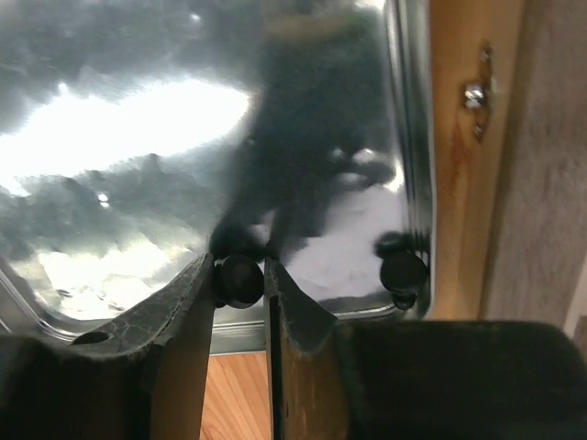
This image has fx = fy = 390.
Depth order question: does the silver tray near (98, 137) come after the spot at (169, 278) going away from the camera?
no
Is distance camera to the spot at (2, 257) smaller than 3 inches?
no
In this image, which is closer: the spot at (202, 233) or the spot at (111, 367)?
the spot at (111, 367)
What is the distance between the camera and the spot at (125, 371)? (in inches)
2.0 inches
